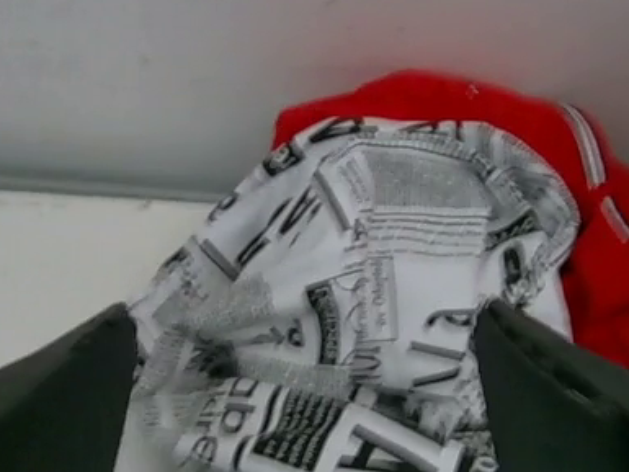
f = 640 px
**Question:** How far are the trousers at (384, 311) and the point at (528, 329) from each other, in millimetres? Answer in a sentence.
**Answer:** In the real scene, the trousers at (384, 311) and the point at (528, 329) are separated by 289 mm, point to point.

**Question:** Where along the depth axis is the trousers at (384, 311), counting from the camera, in millimetres? Answer in a sentence.
**Answer:** The camera is separated from the trousers at (384, 311) by 411 mm.

**Question:** Please report how much more distance separates the camera from the point at (61, 255) than from the point at (528, 329). Report lengths in millimetres. Answer in a sentence.
**Answer:** Relative to the camera, the point at (61, 255) is deeper than the point at (528, 329) by 476 mm.

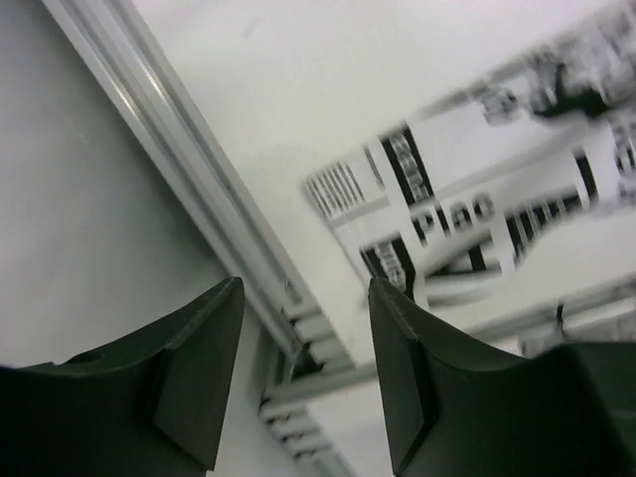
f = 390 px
**Question:** How far are the metal rail at (188, 169) and the point at (508, 49) from each other, in millimetres? Answer in a sentence.
**Answer:** In the real scene, the metal rail at (188, 169) and the point at (508, 49) are separated by 221 mm, point to point.

**Question:** Where along the depth axis is the point at (205, 430), counting from the camera, in millimetres? Answer in a sentence.
**Answer:** The camera is separated from the point at (205, 430) by 102 mm.

**Question:** Please report how much more distance separates the camera from the metal rail at (188, 169) than from the point at (508, 49). Report lengths in millimetres. Answer in a sentence.
**Answer:** Relative to the camera, the metal rail at (188, 169) is deeper than the point at (508, 49) by 67 mm.

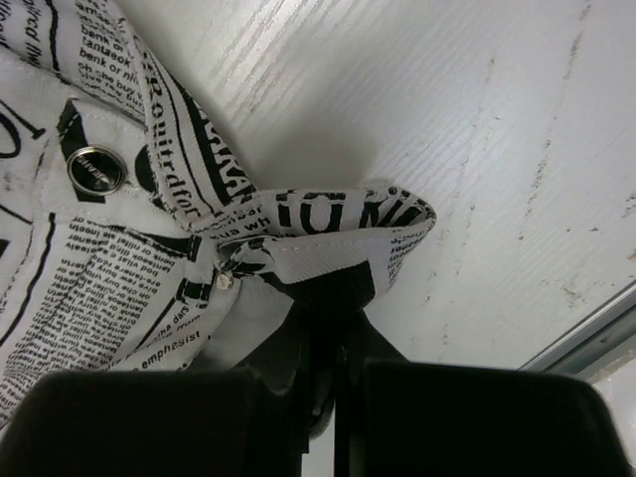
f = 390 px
**Question:** How far are the point at (543, 60) and the metal snap button at (94, 169) from each other, in millimetres? Answer in a sentence.
**Answer:** In the real scene, the point at (543, 60) and the metal snap button at (94, 169) are separated by 149 mm, point to point.

**Question:** Where along the depth axis is the metal snap button at (94, 169), counting from the camera, in millimetres? Answer in a sentence.
**Answer:** The camera is separated from the metal snap button at (94, 169) by 121 mm.

**Question:** Please report how much more distance separates the camera from the point at (463, 160) than from the point at (191, 123). Report lengths in millimetres. Answer in a sentence.
**Answer:** Relative to the camera, the point at (463, 160) is deeper than the point at (191, 123) by 26 mm.

